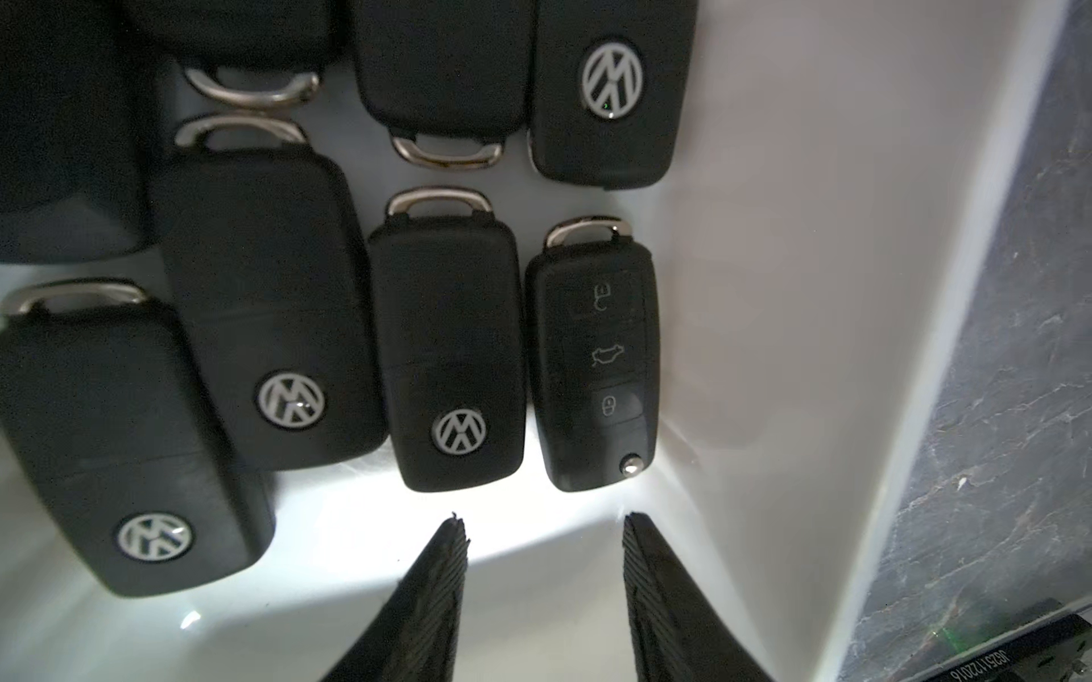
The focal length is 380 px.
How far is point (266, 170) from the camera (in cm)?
6.7
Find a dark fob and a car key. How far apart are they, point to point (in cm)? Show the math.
Dark fob: pixel (445, 263), depth ≈ 7.9 cm
Car key: pixel (252, 211), depth ≈ 6.8 cm
Difference in the image plane ≈ 3.3 cm
Depth difference = 7.9 - 6.8 = 1.1 cm
Distance = √(difference in the image plane² + depth difference²) = √(3.3² + 1.1²) = 3.5 cm
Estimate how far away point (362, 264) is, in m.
0.078
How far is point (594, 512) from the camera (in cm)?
12.8
